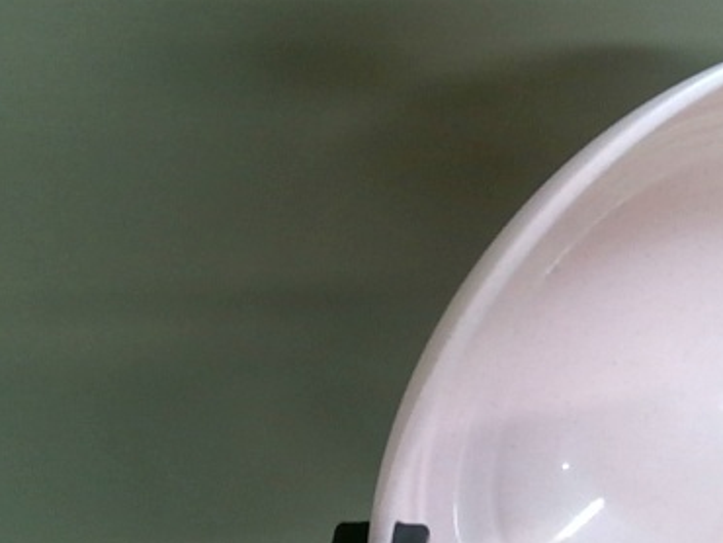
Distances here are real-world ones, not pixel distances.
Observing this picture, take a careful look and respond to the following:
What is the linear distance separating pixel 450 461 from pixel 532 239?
77 millimetres

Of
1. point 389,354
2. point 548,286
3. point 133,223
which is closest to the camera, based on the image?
point 548,286

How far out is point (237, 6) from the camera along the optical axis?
239 millimetres

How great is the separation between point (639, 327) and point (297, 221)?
127mm

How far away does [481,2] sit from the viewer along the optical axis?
0.781 feet

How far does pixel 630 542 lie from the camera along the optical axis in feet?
0.67

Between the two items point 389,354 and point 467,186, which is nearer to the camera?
point 467,186

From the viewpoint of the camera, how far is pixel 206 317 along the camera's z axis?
28.4 centimetres

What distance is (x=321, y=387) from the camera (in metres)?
0.30

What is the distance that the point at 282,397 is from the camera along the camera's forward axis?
29.9cm

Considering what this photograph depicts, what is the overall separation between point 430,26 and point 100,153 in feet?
0.38

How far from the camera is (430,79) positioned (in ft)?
0.81

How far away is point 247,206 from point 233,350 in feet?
0.19

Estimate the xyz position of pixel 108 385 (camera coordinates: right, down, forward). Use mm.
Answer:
(-96, 44, 296)

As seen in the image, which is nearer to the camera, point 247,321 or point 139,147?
point 139,147

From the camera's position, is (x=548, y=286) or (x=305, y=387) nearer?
(x=548, y=286)

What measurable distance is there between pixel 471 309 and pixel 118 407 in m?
0.21

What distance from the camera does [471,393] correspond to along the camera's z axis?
0.618ft

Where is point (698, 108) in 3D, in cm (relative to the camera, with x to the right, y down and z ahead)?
(7.4, -3.6, 16.0)

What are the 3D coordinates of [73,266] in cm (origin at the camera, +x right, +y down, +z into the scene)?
(-10.1, -0.2, 27.5)

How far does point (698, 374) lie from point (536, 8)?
0.410ft

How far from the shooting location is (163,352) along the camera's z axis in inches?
11.43

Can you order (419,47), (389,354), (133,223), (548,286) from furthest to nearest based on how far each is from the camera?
(389,354) > (133,223) > (419,47) > (548,286)
